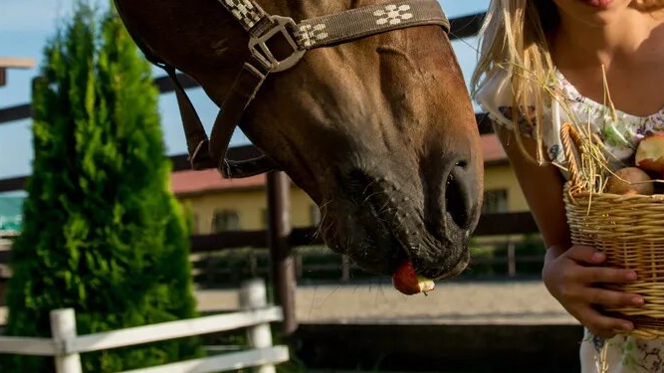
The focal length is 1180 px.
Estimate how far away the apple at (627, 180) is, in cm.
201.0
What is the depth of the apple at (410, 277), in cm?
192.2
